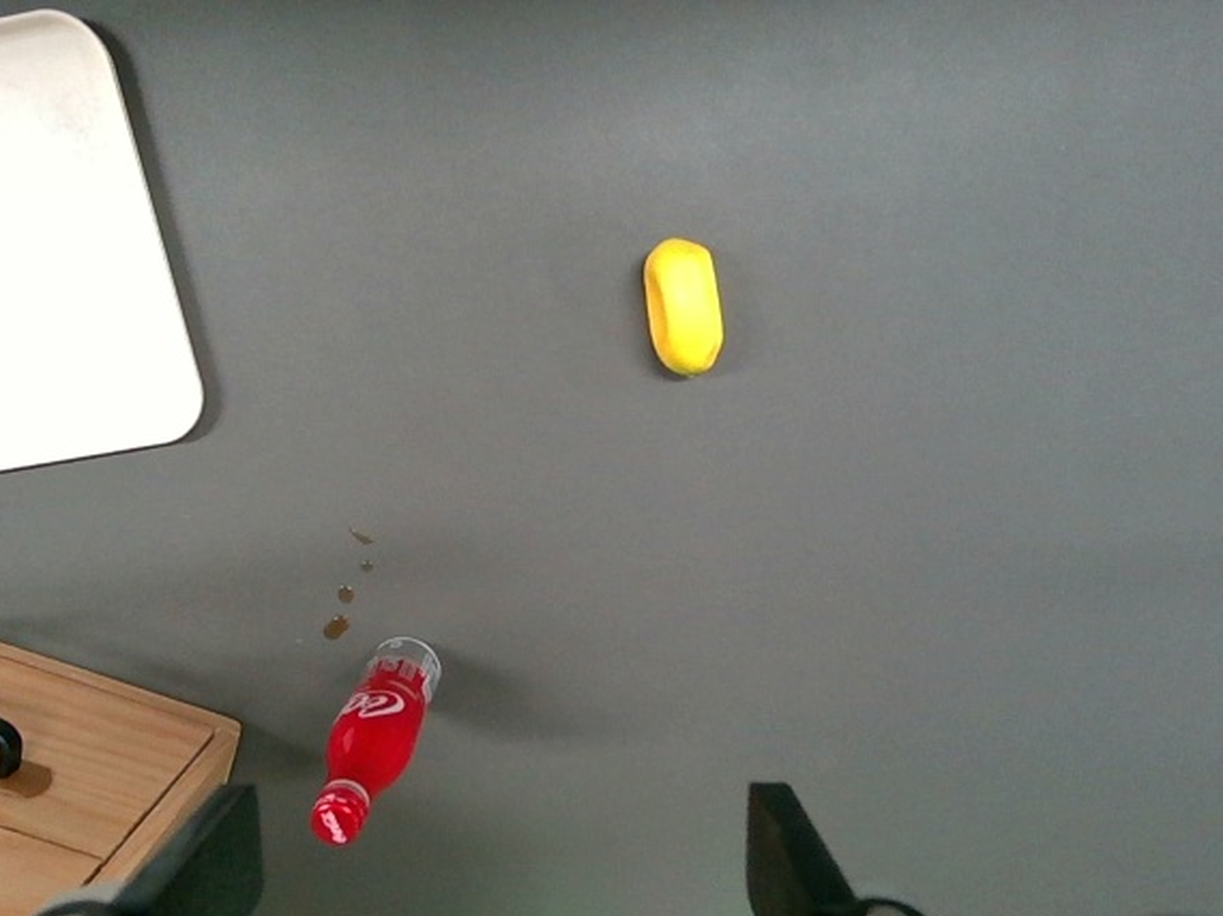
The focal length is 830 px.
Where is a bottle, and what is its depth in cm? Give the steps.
Position in the image: (376, 730)
Edges: (336, 723), (409, 759)
Apparent size = √((409 - 336)² + (759 - 723)²) = 81 px
Real size ≈ 5.0 cm
Depth = focal length · real size / apparent size = 830 · 5.0 / 81 = 51.2 cm
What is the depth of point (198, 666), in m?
0.62
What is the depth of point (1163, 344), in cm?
54.3
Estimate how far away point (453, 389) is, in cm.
56.1
